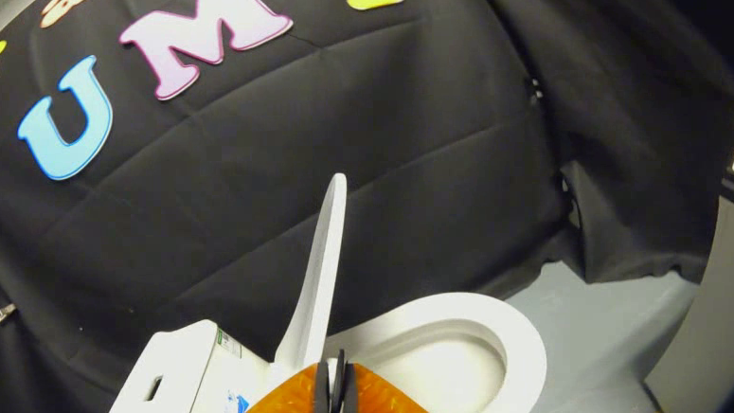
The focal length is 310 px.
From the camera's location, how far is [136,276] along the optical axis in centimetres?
64.0

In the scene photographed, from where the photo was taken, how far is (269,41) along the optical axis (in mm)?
610

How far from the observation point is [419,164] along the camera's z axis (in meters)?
0.782

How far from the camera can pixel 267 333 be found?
0.786 metres

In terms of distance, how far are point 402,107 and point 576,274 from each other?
93.3 cm

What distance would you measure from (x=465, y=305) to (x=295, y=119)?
0.569 m

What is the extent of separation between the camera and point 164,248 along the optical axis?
2.139 feet

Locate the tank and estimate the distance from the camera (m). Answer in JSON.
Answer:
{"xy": [166, 395], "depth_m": 0.310}

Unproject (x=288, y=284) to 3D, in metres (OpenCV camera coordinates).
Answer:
(-0.204, 0.232, 0.766)

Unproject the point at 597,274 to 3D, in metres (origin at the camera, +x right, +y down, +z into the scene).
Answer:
(0.886, 0.253, 0.915)

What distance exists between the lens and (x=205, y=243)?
0.682m

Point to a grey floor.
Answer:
[602,333]

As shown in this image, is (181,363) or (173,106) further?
(173,106)

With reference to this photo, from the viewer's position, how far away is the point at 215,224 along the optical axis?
2.230 ft

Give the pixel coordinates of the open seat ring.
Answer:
(478,333)

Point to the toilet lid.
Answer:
(320,267)

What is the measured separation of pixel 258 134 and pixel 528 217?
2.829ft

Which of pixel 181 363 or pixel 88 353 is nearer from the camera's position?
pixel 181 363

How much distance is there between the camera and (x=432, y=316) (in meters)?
0.499

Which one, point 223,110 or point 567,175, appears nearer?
point 223,110

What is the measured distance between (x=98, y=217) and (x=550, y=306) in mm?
1431

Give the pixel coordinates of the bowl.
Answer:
(447, 376)
